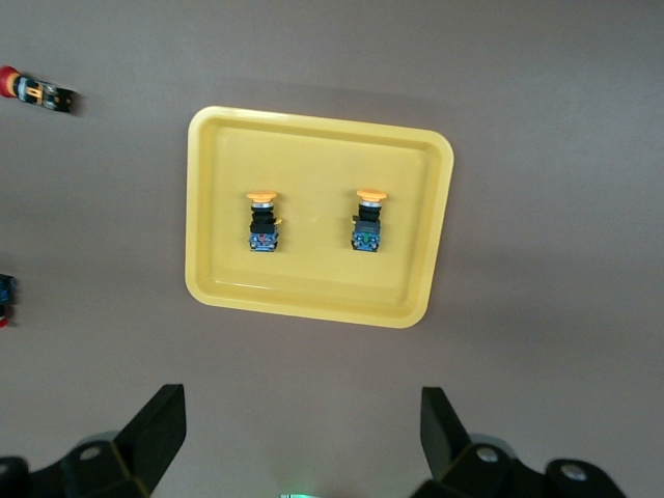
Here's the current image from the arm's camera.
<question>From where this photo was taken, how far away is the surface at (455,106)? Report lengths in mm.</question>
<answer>505</answer>
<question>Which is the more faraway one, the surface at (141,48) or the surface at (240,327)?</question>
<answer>surface at (240,327)</answer>
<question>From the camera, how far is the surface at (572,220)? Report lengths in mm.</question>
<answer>533</answer>
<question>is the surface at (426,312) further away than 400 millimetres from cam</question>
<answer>yes</answer>
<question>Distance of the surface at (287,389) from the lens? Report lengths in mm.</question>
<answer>618</answer>
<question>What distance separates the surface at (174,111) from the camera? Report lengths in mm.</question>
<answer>523</answer>
